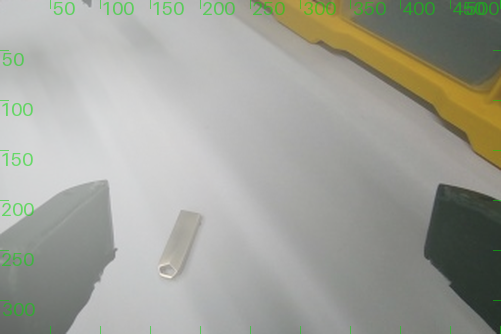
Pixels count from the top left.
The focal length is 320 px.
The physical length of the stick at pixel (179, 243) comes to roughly 0.04 m.
